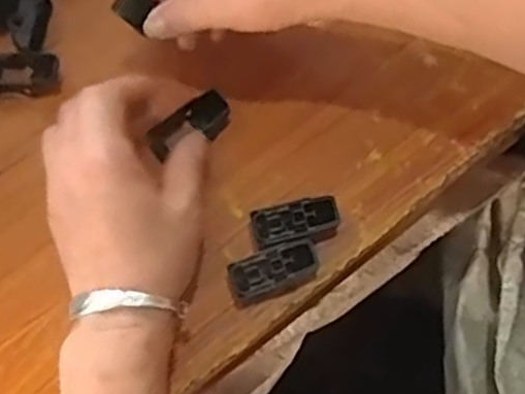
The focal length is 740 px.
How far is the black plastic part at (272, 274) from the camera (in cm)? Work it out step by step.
Opposite edges: (229, 289), (317, 258)
Physical size ≈ 5.3 cm
Size in pixels = √((317 − 229)² + (289 − 258)²) = 93 px
Distance = focal length × physical size / size in pixels = 740 × 5.3 / 93 = 42.2 cm
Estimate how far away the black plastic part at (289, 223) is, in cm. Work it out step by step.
Opposite edges: (249, 227), (340, 216)
Physical size ≈ 5.3 cm
Size in pixels = √((340 − 249)² + (227 − 216)²) = 92 px
Distance = focal length × physical size / size in pixels = 740 × 5.3 / 92 = 42.6 cm
